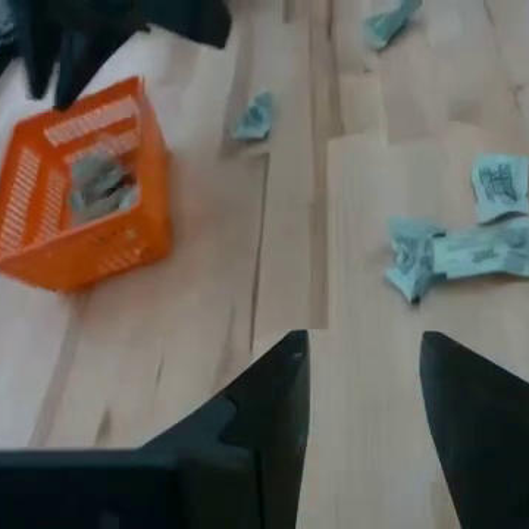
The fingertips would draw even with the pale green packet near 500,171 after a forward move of 18.8 cm.
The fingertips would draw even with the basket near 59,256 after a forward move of 17.6 cm.
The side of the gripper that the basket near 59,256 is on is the left.
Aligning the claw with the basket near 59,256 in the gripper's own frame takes 17.1 cm left and 3.6 cm down.
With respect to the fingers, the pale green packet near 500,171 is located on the right.
